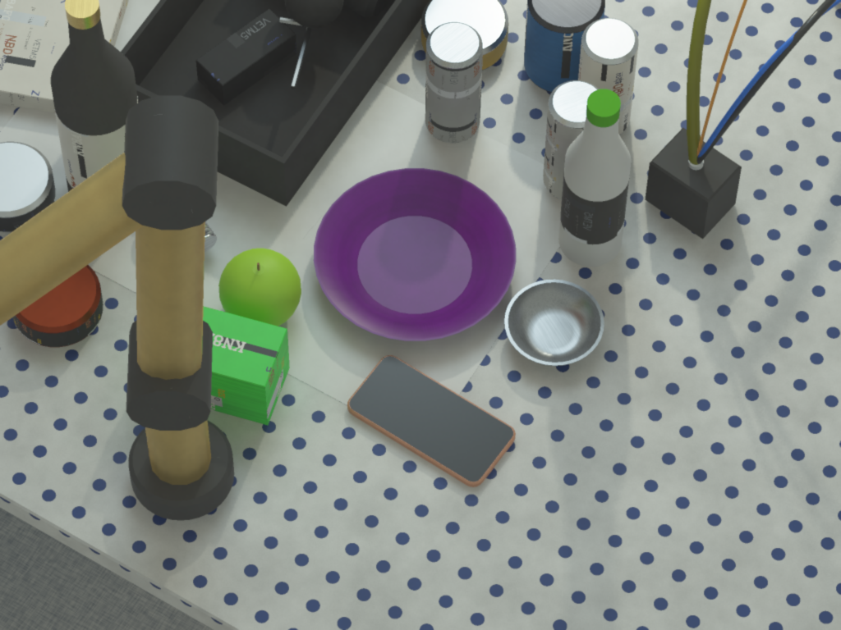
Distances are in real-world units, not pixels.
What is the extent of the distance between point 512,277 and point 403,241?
0.378ft

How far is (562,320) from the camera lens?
3.01 m

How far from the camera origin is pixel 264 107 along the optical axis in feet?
10.28

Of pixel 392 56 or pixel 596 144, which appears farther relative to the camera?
pixel 392 56

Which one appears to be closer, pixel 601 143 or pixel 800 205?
pixel 601 143

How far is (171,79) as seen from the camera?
3.15m

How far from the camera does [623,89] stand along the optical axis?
3049 mm

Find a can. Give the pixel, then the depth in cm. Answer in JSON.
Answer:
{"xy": [611, 61], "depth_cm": 300.6}

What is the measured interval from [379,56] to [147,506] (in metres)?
0.52

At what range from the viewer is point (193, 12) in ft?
10.45

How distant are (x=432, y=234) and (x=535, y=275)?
106 mm

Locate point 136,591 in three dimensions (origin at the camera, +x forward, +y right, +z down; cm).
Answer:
(388.0, -34.0, 33.2)

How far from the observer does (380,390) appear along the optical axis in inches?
116.90

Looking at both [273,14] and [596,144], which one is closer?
[596,144]

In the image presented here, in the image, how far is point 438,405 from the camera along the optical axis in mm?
2961

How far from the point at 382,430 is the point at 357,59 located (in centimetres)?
37.0

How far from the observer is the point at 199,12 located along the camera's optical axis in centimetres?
318.8

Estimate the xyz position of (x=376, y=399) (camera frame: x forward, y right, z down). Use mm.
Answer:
(2964, -40, 78)
